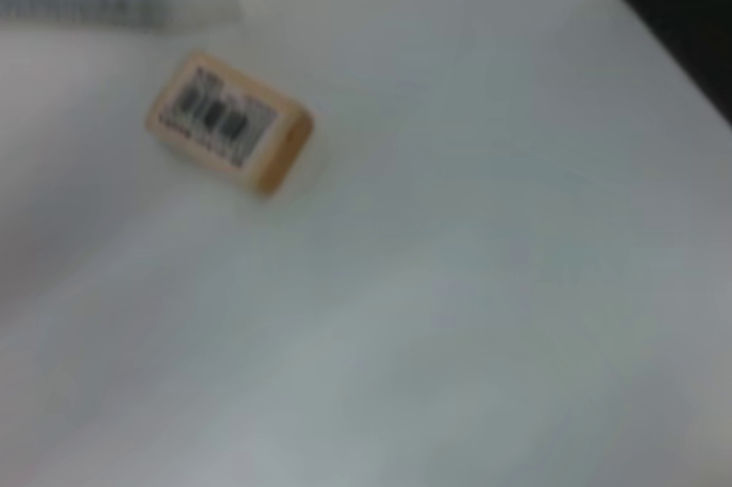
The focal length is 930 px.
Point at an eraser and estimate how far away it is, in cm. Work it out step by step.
Pixel: (234, 124)
Opposite edges: (165, 87), (296, 158)
Size in pixels = √((296 - 165)² + (158 - 87)²) = 149 px
True size ≈ 3.4 cm
Distance = focal length × true size / size in pixels = 930 × 3.4 / 149 = 21.2 cm
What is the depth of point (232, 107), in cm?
21.4
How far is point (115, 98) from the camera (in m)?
0.231
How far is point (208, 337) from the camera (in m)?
0.217
